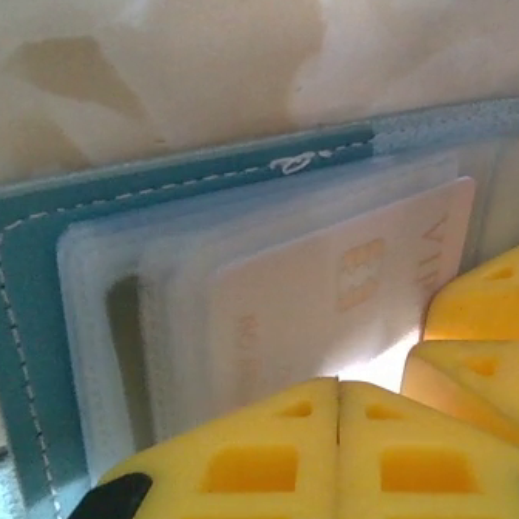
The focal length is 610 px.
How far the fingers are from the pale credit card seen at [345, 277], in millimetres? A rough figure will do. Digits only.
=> 21
